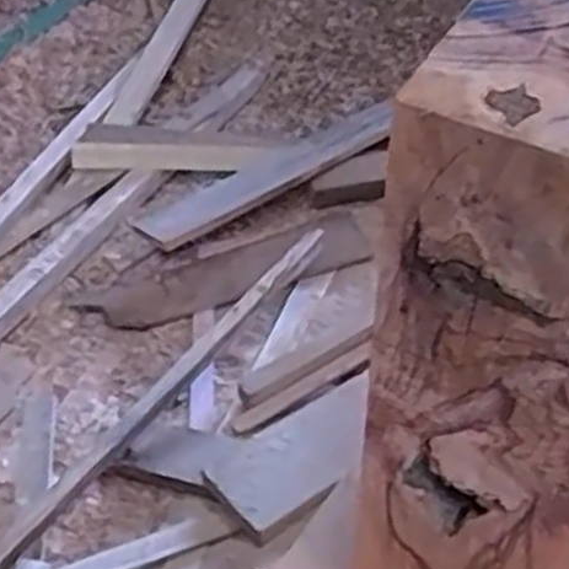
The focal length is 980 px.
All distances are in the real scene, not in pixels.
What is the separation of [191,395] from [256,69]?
710 millimetres

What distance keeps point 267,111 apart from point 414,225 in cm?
161.1

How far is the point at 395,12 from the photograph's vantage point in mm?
1918

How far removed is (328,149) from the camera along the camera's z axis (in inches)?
67.45

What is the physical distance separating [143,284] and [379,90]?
0.61 meters

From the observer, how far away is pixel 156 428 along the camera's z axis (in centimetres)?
140.0

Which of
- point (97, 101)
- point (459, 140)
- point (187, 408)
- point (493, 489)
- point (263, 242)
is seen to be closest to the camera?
point (459, 140)

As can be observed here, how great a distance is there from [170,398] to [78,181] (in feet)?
1.54

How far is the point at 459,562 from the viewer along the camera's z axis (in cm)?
43.2

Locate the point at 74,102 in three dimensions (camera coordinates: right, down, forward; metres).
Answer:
(-0.388, -0.337, 1.840)

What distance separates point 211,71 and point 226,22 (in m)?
0.11

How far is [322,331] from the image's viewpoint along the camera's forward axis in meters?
1.58

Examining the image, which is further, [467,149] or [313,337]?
[313,337]

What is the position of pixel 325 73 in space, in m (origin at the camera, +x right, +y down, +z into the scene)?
(0.079, -0.414, 1.904)

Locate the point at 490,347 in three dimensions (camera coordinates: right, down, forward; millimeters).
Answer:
(70, 21, 327)

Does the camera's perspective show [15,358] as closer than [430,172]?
No

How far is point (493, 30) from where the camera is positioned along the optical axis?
30.0 centimetres

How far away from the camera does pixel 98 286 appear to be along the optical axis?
5.319ft

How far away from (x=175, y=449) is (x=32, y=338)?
34.2 centimetres

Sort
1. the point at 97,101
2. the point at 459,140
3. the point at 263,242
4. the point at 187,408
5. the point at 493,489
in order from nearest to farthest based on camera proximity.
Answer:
the point at 459,140 < the point at 493,489 < the point at 187,408 < the point at 263,242 < the point at 97,101

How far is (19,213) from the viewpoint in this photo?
1.67 m

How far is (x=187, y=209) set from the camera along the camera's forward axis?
1706mm

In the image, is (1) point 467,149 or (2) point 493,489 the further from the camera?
(2) point 493,489
